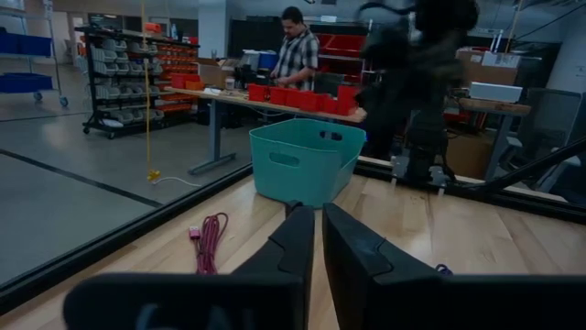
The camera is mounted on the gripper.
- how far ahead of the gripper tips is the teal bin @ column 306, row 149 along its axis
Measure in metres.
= 0.38
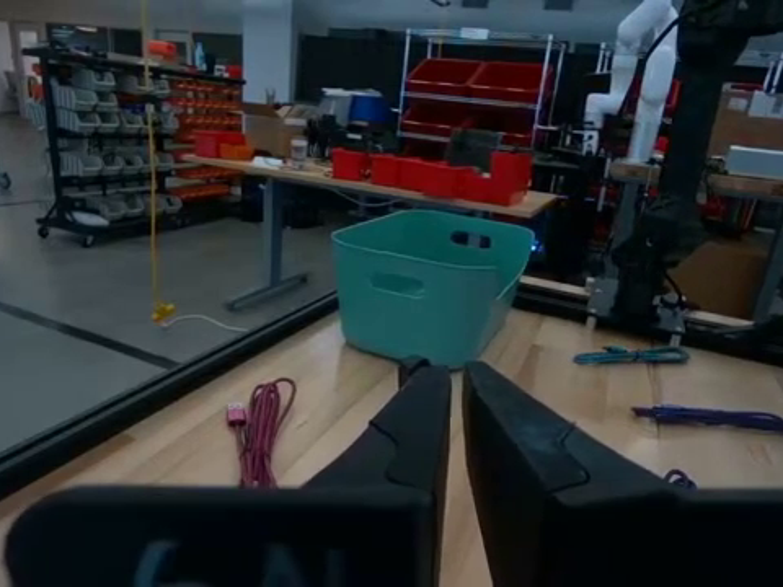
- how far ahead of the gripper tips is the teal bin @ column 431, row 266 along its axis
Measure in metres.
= 0.38
